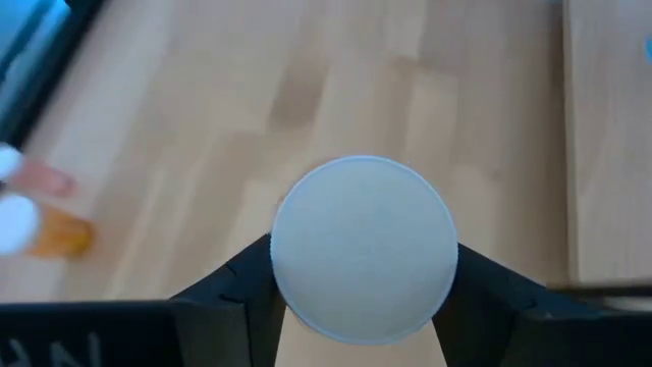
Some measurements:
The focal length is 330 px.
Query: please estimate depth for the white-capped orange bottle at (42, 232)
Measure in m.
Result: 0.252 meters
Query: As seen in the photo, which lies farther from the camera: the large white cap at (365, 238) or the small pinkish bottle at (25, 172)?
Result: the small pinkish bottle
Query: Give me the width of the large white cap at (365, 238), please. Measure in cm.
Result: 4.5 centimeters
